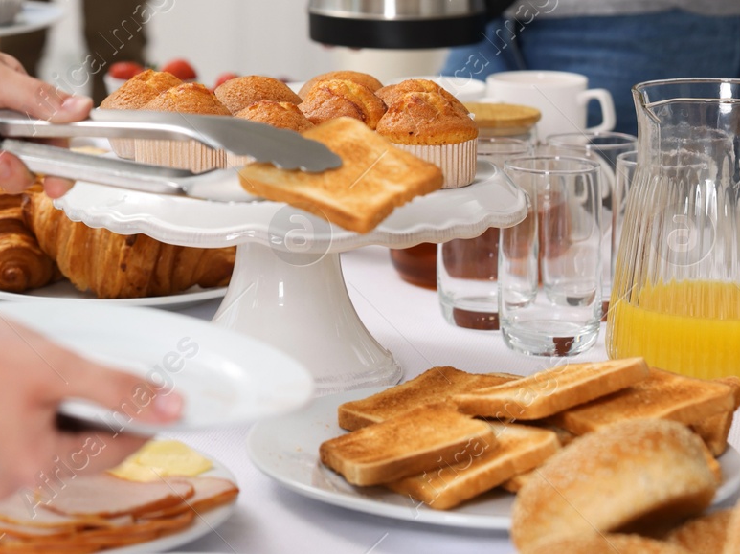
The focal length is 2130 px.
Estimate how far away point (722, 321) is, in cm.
140.8
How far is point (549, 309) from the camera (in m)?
1.521
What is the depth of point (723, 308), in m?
1.411
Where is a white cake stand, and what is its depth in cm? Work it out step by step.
Position in the image: (301, 262)
Edges: (57, 202), (517, 221)
Span in the image = sqrt((517 - 57)**2 + (221 - 202)**2) = 460 px
Physical span ~ 31.1 cm
Depth = focal length * physical span / span in the image = 2130 * 31.1 / 460 = 144.0 cm
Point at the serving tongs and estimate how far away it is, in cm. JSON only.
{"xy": [122, 127], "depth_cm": 120.9}
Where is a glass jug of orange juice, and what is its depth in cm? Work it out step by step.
Position in the image: (722, 236)
Edges: (713, 79), (728, 374)
Span in the image = sqrt((728 - 713)**2 + (374 - 79)**2) = 295 px
Physical span ~ 19.6 cm
Depth = focal length * physical span / span in the image = 2130 * 19.6 / 295 = 141.5 cm
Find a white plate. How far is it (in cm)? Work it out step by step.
Position in the image: (325, 484)
Edges: (247, 452), (729, 498)
Span in the image = sqrt((729 - 247)**2 + (498 - 452)**2) = 484 px
Physical span ~ 28.8 cm
Depth = focal length * physical span / span in the image = 2130 * 28.8 / 484 = 126.7 cm
